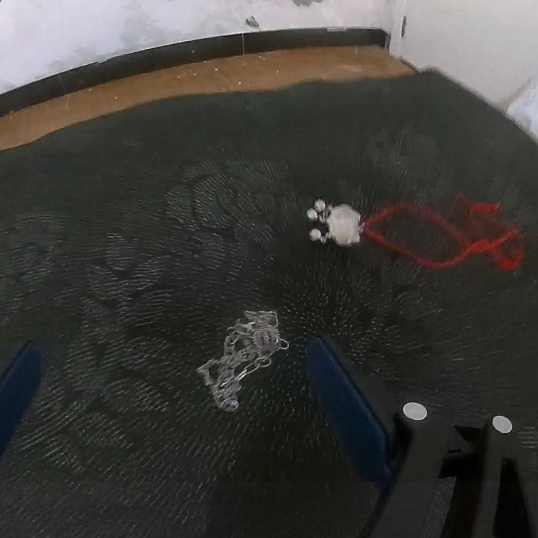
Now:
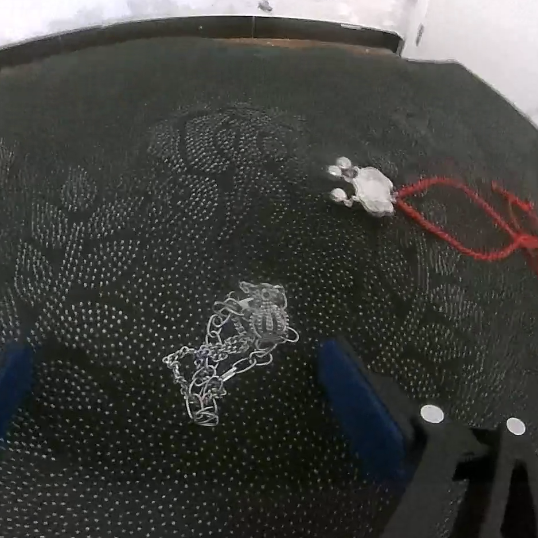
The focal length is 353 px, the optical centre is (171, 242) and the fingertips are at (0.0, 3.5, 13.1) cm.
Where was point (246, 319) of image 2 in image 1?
[251, 336]
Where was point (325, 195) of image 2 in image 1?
[305, 236]
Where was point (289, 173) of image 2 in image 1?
[277, 221]
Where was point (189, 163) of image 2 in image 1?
[200, 223]
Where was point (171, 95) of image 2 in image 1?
[179, 160]
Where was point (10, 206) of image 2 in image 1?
[68, 271]
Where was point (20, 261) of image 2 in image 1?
[85, 313]
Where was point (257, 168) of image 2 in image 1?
[252, 220]
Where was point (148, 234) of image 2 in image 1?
[177, 283]
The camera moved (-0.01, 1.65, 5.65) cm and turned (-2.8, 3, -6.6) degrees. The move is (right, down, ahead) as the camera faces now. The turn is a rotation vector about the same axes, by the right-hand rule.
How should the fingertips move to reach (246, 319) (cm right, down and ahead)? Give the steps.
Same point in image 1: (251, 336)
Lens distortion: small
Without the rotation = (251, 336) rotated by (2.8, -3, 6.6) degrees = (221, 324)
Disparity in x = 221 − 246 = -25 px
Pixels from centre = 221 − 171 = 50 px
Depth = (focal length × move right − pixels from centre × move ahead) ÷ disparity = (353 × (-0.01) − 50 × 5.65) ÷ (-25) = (-3.53 − 282.5) ÷ (-25) = -286.03 ÷ (-25) = 11.4 cm
Right of the camera = (x − centre x) × depth ÷ focal length = (246 − 171) × 11.4 ÷ 353 = 2.4 cm
Down from the camera = (y − centre y) × depth ÷ focal length = (319 − 242) × 11.4 ÷ 353 = 2.5 cm
Offset = (right, down, depth) − fingertips = (2.4, 2.5, 11.4) − (0.0, 3.5, 13.1) = (2.4, -1.0, -1.7) cm
Between the fingers? maybe
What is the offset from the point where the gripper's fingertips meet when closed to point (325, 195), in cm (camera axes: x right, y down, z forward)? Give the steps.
Same point in image 1: (305, 236)
Lens distortion: large, but it has little effect on this depth
Without the rotation = (305, 236) rotated by (2.8, -3, 6.6) degrees = (285, 233)
Disparity in x = 285 − 325 = -40 px
Pixels from centre = 285 − 171 = 114 px
Depth = (focal length × move right − pixels from centre × move ahead) ÷ disparity = (353 × (-0.01) − 114 × 5.65) ÷ (-40) = (-3.53 − 644.1) ÷ (-40) = -647.63 ÷ (-40) = 16.2 cm
Right of the camera ≈ 7.6 cm
Down from the camera ≈ -2.3 cm
Offset = (right, down, depth) − fingertips = (7.6, -2.3, 16.2) − (0.0, 3.5, 13.1) = (7.6, -5.8, 3.1) cm
Between the fingers? no
